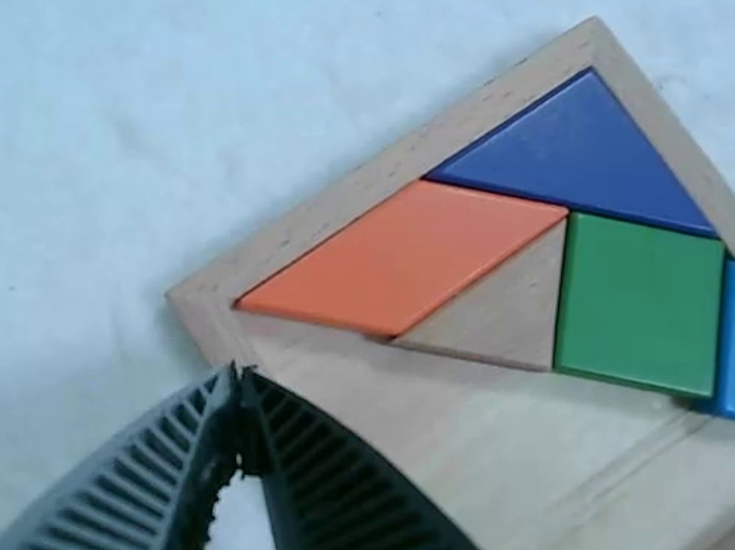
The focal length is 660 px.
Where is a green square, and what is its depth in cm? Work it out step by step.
Position in the image: (639, 301)
Edge pixels: (562, 291), (718, 319)
Apparent size = sqrt((718 - 562)**2 + (319 - 291)**2) = 158 px
Actual size ~ 3.4 cm
Depth = focal length * actual size / apparent size = 660 * 3.4 / 158 = 14.2 cm
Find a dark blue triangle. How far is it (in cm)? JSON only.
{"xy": [580, 152], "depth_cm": 14.9}
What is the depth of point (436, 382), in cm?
14.6
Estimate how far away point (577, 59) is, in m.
0.154
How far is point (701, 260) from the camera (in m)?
0.145
